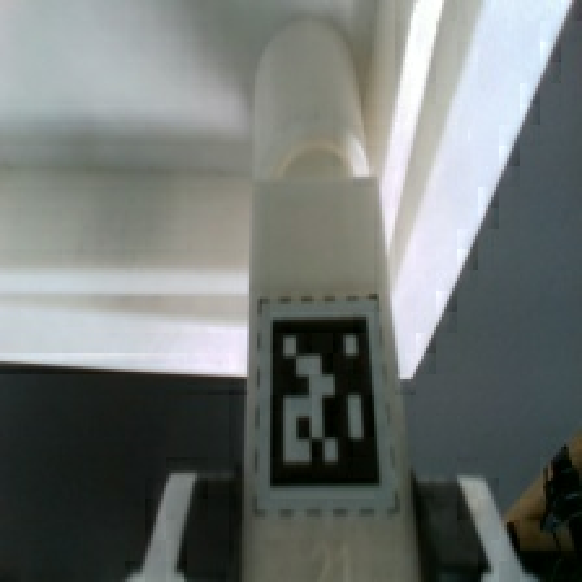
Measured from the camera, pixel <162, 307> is 14 cm away.
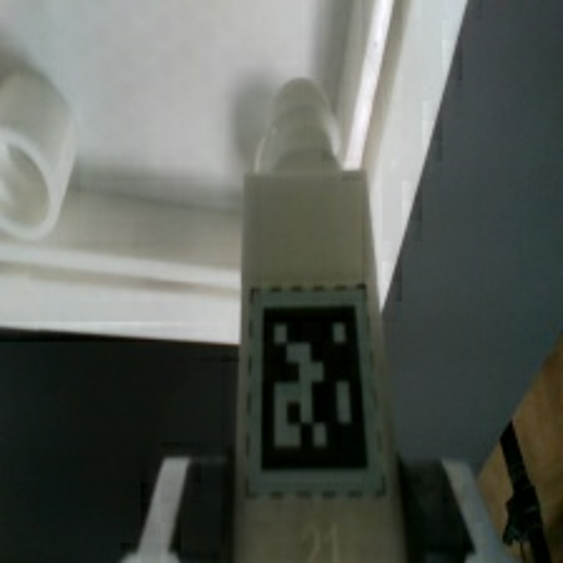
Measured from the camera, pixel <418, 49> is 15 cm away.
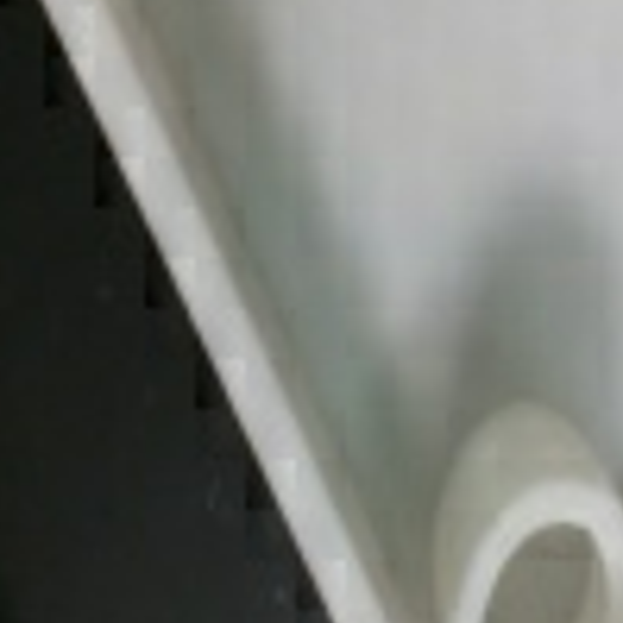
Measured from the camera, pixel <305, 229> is 17 cm away.
